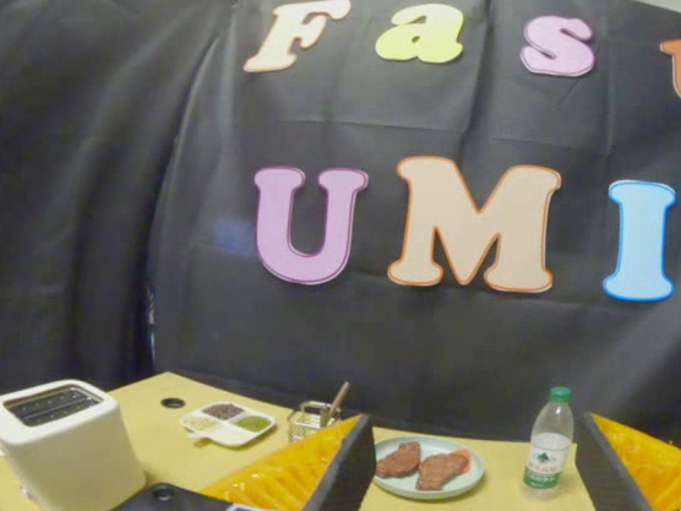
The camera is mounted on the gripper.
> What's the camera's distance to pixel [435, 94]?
~86 cm
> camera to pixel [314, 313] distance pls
~94 cm
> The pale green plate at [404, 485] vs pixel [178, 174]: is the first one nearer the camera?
yes
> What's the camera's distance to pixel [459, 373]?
~81 cm
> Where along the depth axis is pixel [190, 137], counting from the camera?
~109 cm
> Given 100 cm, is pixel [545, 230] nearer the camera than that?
yes
